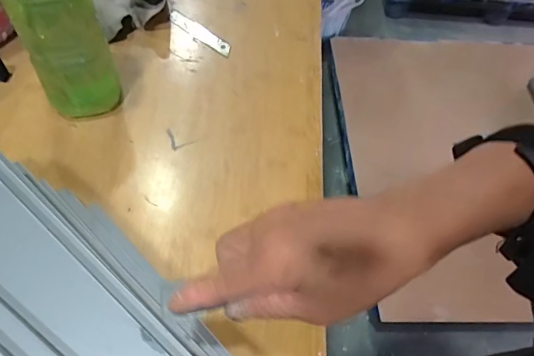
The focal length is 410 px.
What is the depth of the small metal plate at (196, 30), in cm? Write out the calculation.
Edge pixels: (169, 15), (229, 53)
True size ≈ 8.5 cm
Size in pixels = √((229 − 169)² + (53 − 15)²) = 71 px
Depth = focal length × true size / size in pixels = 410 × 8.5 / 71 = 49.1 cm
